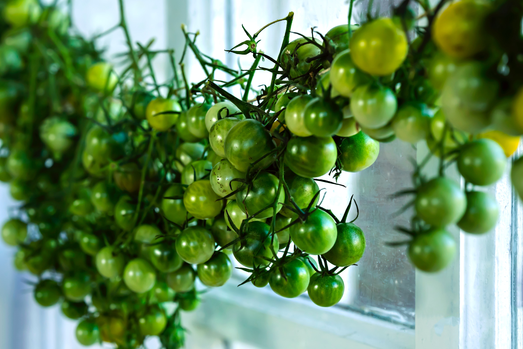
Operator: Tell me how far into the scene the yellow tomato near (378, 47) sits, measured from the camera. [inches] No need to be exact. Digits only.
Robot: 11
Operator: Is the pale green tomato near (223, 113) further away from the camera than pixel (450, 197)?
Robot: Yes.
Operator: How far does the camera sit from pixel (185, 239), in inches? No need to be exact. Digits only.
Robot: 16
